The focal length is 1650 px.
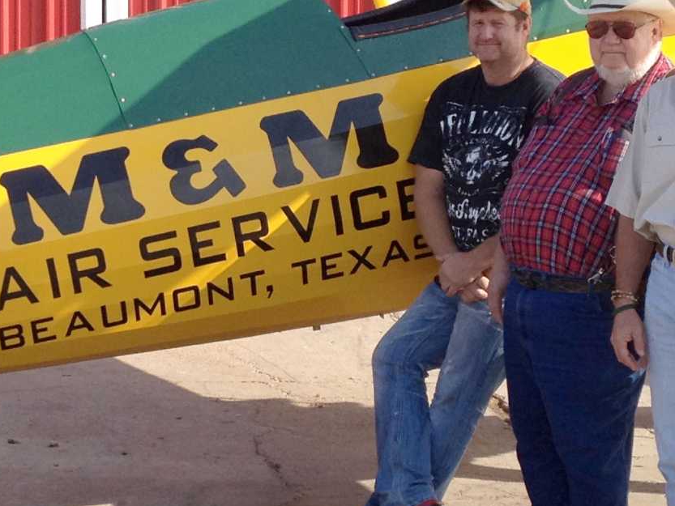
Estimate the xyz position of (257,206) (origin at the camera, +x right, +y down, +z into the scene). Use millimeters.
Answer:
(-220, -129, 4512)

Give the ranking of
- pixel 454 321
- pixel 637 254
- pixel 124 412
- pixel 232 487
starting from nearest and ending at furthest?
pixel 637 254, pixel 454 321, pixel 232 487, pixel 124 412

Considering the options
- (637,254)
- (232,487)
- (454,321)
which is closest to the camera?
(637,254)

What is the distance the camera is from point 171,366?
750 centimetres

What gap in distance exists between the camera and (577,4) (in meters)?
5.09

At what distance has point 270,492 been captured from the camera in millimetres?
5414

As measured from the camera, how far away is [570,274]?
4.07 meters

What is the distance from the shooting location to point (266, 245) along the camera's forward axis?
4.52 meters

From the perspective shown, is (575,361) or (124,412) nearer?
(575,361)

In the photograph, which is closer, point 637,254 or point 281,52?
point 637,254

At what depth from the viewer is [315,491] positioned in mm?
5446

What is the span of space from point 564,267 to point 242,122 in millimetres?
1032

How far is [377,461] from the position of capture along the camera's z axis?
5486 millimetres

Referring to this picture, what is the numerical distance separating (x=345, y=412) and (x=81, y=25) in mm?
3738

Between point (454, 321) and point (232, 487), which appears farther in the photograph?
point (232, 487)

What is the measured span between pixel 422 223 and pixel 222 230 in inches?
21.6

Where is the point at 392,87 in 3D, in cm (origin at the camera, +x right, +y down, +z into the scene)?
(16, -47, 472)

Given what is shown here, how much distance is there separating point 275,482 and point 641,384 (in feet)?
5.84

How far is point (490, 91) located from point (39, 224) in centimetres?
126

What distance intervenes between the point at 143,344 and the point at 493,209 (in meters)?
1.02

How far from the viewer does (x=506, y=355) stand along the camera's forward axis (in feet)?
14.3

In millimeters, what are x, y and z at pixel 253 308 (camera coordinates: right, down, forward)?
(-234, 153, 4565)

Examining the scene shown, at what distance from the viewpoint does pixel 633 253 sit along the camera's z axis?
3.90 m
